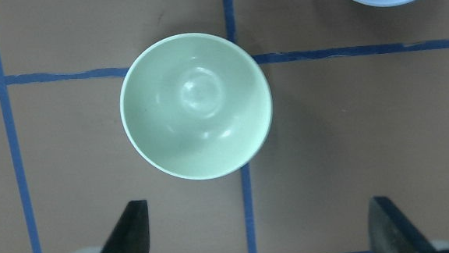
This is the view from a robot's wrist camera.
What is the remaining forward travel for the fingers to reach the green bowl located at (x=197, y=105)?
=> Roughly 213 mm.
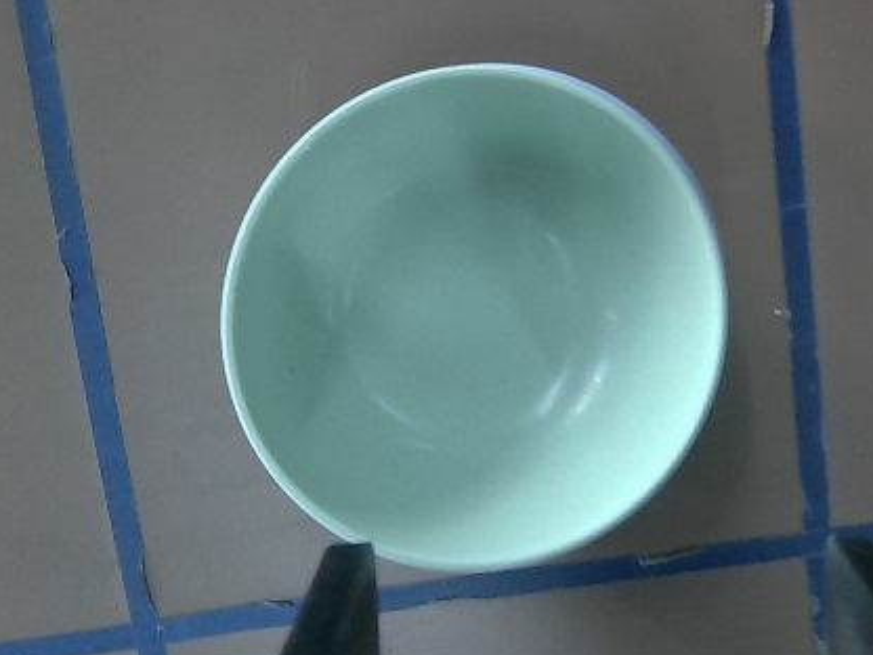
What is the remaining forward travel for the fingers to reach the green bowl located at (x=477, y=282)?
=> Roughly 163 mm.
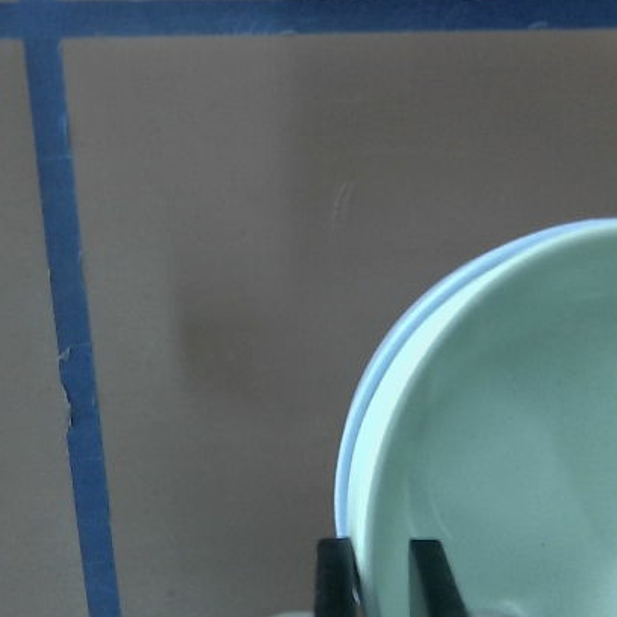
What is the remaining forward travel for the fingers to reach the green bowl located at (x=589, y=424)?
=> Roughly 63 mm.
